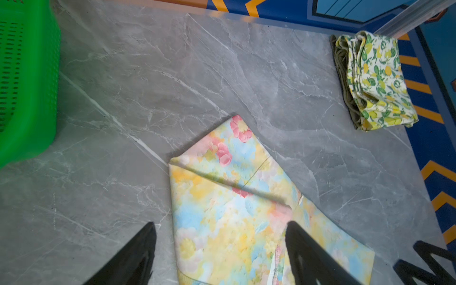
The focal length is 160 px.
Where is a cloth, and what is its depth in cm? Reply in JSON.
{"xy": [376, 83], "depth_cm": 38.9}
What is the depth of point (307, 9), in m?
0.403
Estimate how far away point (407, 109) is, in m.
0.365
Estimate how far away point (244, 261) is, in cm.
25.2
